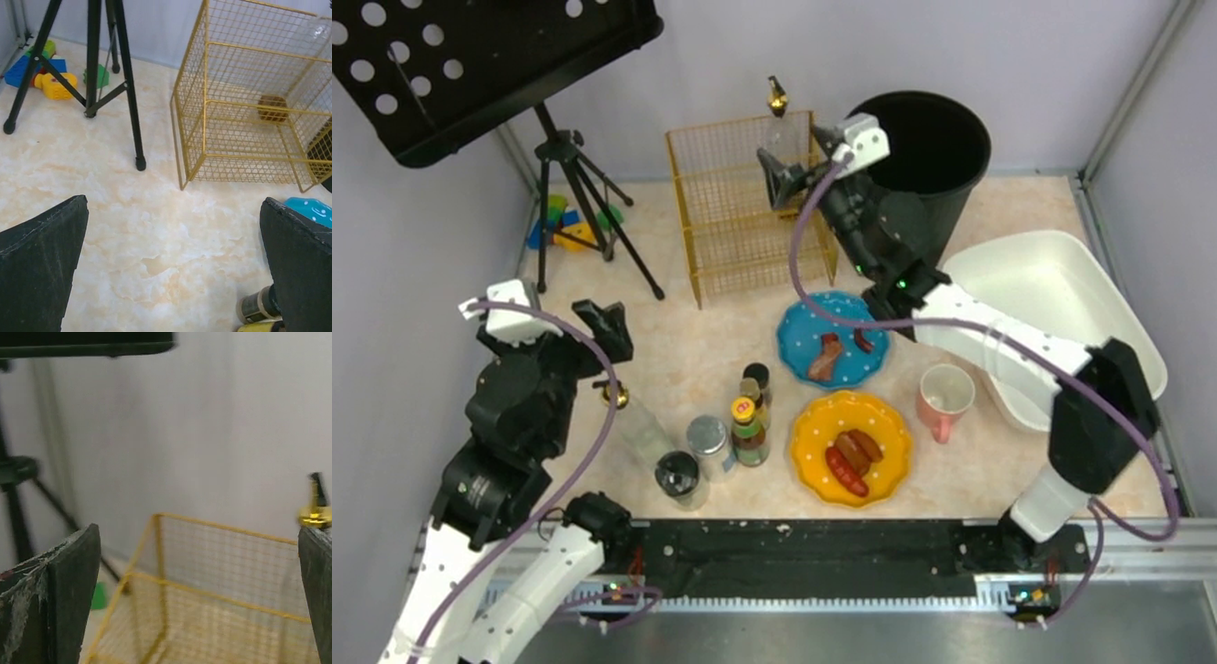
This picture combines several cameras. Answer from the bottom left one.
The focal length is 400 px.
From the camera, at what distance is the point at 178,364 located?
56.1 cm

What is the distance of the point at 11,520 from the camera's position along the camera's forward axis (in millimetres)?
482

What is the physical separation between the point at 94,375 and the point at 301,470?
0.38 meters

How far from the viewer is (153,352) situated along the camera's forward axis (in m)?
0.39

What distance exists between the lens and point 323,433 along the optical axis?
1.546ft

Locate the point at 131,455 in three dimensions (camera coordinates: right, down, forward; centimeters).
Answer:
(-5.9, -7.4, 70.3)

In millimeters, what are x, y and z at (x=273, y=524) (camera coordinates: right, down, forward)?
(160, 39, 574)

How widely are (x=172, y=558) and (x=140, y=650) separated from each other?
0.20 meters

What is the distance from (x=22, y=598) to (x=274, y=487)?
495 millimetres

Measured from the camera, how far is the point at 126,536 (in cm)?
80.6

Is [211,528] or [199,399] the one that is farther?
[211,528]

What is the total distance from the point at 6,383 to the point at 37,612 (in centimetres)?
68.3

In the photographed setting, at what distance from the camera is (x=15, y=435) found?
2.423 feet

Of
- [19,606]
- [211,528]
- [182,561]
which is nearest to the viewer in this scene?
[19,606]

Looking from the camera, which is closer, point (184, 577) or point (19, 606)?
point (19, 606)

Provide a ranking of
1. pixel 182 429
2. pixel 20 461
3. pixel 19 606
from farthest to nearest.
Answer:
pixel 182 429 > pixel 20 461 > pixel 19 606

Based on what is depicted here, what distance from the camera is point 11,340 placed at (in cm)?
37.7

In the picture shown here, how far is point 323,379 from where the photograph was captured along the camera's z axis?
0.45 meters

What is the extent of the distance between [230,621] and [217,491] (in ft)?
0.69

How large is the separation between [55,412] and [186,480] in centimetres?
30.1

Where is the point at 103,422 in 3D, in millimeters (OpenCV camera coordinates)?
(-110, -134, 714)

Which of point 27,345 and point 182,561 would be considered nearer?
point 27,345

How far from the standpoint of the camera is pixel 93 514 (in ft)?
2.77
